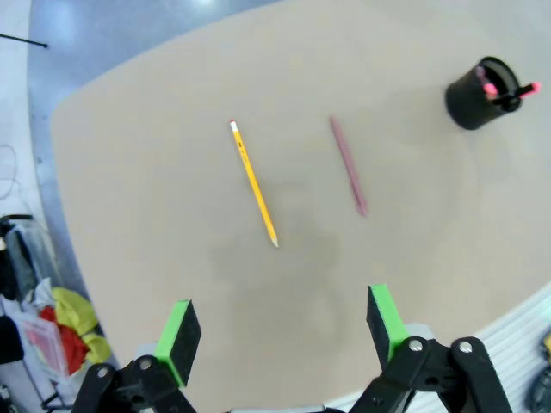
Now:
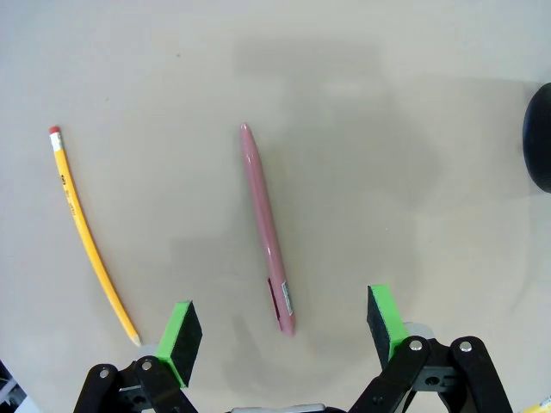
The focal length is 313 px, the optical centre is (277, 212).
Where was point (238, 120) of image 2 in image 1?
[329, 114]
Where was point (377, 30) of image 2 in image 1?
[375, 77]
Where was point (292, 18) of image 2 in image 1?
[343, 75]
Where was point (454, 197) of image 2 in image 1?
[422, 137]
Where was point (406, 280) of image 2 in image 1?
[413, 179]
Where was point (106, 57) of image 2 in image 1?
[263, 90]
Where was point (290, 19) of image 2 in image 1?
[342, 75]
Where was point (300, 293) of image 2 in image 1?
[366, 191]
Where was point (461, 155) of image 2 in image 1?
[419, 119]
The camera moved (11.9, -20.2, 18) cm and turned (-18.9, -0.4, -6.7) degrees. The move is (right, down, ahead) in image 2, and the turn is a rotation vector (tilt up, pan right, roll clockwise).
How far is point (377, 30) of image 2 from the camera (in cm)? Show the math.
In image 1: (375, 77)
Lens distortion: too large to triangulate
Depth ~ 15.0 cm
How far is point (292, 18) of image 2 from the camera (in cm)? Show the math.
In image 1: (343, 75)
Lens distortion: too large to triangulate
Depth ~ 15.1 cm
